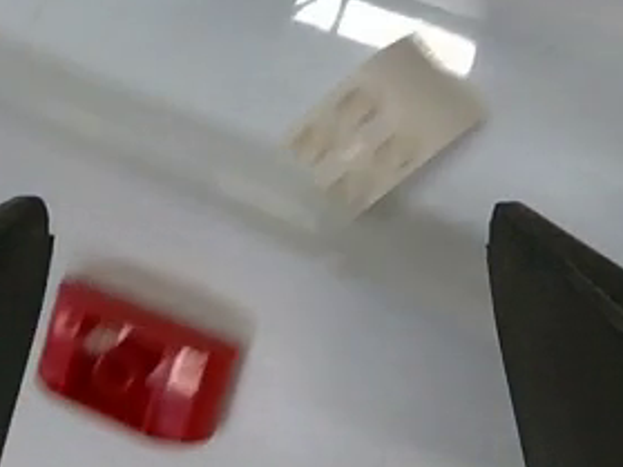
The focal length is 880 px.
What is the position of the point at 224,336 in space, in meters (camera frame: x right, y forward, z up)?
(-0.028, 0.284, -0.032)

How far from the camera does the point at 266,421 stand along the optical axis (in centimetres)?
28.5

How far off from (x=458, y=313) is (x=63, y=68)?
147 millimetres

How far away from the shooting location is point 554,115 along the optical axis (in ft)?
0.799

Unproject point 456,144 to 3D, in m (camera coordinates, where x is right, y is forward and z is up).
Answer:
(0.042, 0.251, 0.026)

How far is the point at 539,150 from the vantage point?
0.246m

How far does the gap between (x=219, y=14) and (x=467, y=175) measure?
0.294 feet

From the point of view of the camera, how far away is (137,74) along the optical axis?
0.900 ft

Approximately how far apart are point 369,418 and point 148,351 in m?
0.070

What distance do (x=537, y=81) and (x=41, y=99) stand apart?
0.519ft

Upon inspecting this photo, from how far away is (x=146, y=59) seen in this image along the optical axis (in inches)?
10.74

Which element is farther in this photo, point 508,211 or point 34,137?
point 34,137

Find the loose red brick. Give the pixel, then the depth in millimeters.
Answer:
[137,365], 276 millimeters

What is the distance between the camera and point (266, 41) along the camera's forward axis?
0.262 metres

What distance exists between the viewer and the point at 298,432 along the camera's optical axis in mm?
283

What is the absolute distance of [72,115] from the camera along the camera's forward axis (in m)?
0.283

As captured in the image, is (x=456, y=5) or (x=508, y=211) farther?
(x=456, y=5)

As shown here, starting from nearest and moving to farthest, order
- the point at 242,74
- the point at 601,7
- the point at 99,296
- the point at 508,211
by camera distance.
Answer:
the point at 508,211
the point at 601,7
the point at 242,74
the point at 99,296
